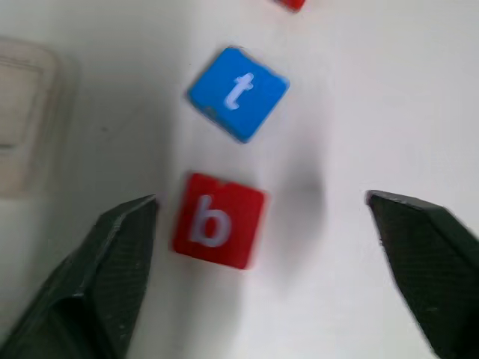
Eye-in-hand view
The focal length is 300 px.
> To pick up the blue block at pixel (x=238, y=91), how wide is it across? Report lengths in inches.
Around 1.3 in, I'd say.
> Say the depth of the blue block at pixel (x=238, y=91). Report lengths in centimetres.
It's about 12.8 cm away.
